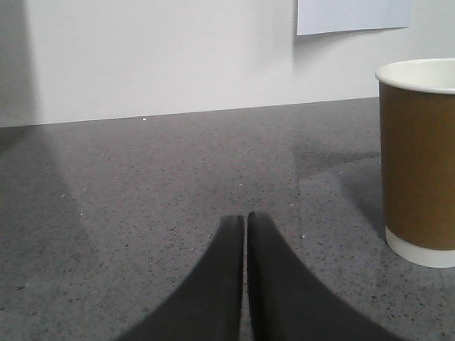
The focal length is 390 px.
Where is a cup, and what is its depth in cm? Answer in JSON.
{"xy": [441, 104], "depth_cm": 22.8}
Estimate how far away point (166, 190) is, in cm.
38.5
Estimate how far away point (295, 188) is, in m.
0.37
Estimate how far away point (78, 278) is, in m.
0.27
